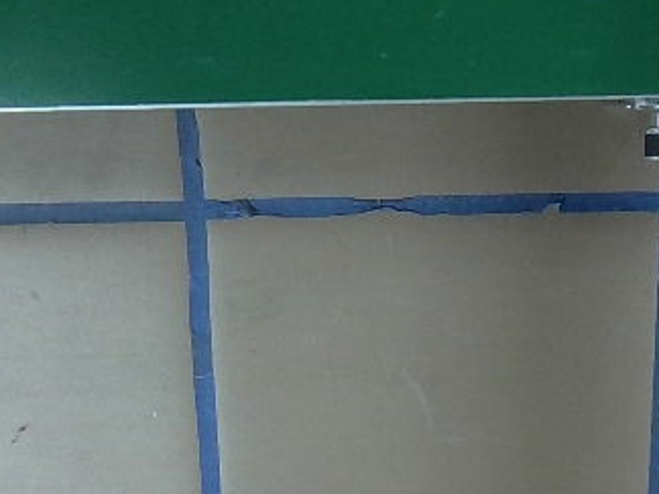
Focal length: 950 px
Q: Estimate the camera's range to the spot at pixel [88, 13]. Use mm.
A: about 396 mm
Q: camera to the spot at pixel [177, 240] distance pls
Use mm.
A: about 481 mm
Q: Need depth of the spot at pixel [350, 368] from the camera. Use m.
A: about 0.486 m
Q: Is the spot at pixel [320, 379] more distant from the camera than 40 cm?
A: yes
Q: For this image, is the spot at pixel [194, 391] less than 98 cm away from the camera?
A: yes
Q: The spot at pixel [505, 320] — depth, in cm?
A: about 47.9 cm
